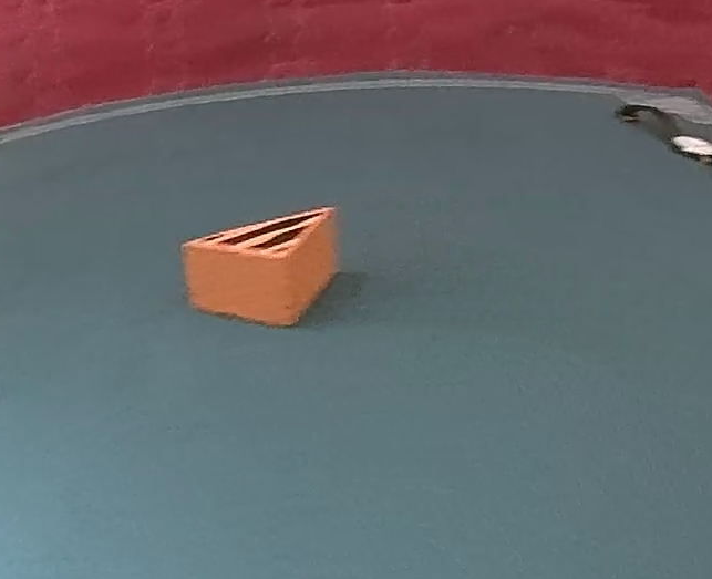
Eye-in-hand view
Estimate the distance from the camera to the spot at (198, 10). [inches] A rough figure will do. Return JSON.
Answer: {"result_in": 21}
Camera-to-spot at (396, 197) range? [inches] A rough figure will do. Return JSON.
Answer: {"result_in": 14}
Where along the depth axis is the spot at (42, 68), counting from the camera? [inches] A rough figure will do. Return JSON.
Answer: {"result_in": 20}
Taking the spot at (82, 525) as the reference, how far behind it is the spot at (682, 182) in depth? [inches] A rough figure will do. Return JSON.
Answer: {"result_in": 8}
